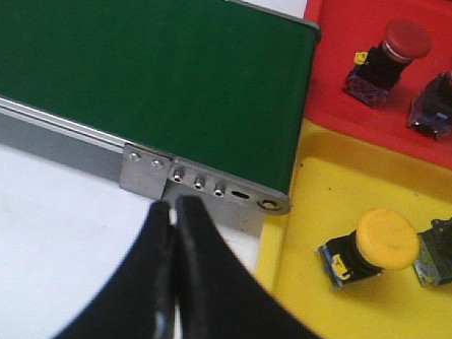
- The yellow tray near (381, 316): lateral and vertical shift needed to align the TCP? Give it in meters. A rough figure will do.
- right 0.14 m / down 0.19 m
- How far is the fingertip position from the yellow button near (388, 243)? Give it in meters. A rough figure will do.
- 0.23 m
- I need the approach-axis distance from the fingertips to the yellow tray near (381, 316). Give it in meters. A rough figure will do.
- 0.18 m
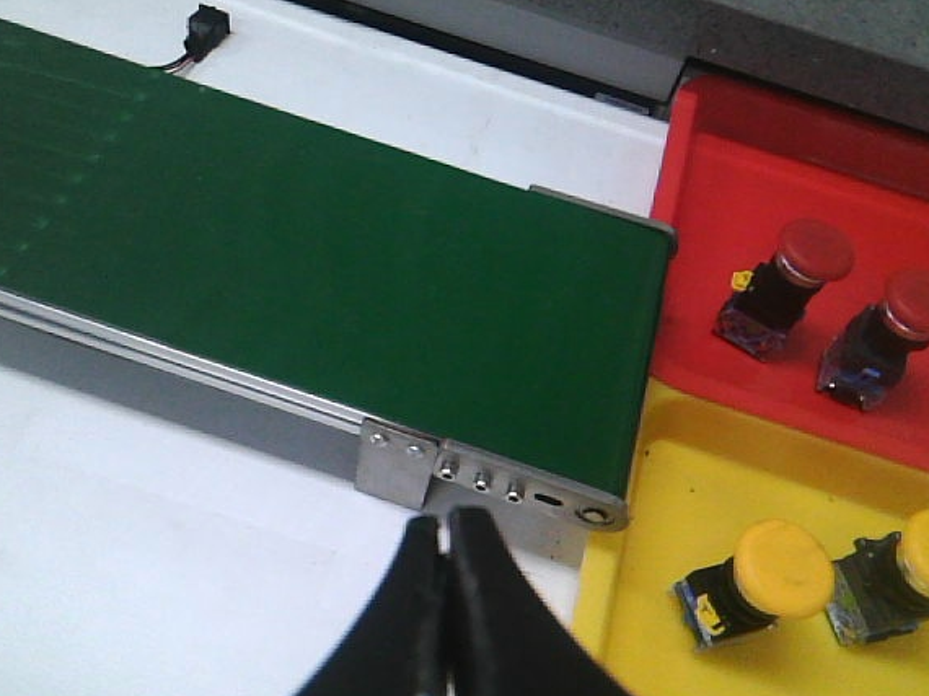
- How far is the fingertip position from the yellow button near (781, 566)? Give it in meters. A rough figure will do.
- 0.23 m
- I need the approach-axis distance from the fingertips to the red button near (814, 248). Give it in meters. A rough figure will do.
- 0.29 m
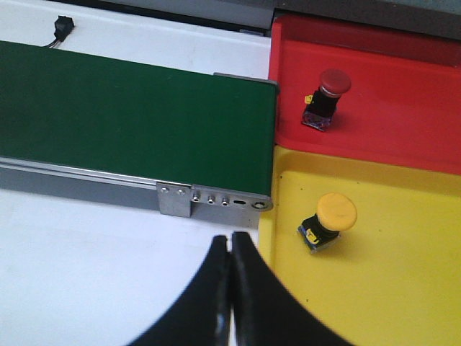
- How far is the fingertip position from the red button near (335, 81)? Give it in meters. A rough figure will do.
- 0.35 m
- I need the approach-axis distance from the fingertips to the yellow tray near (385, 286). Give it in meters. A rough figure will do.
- 0.20 m
